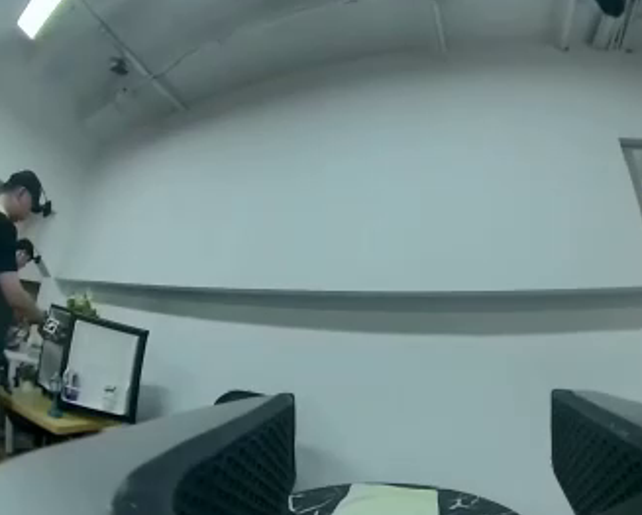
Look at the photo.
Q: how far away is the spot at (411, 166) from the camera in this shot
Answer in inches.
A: 50.9 inches.
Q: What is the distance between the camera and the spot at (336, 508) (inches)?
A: 30.5 inches.
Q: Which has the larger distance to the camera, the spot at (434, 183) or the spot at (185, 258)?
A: The spot at (185, 258).
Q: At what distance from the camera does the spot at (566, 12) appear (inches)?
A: 37.6 inches.
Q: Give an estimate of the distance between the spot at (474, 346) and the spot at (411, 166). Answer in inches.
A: 33.8 inches.
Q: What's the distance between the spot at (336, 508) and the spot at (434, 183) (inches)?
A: 50.2 inches.
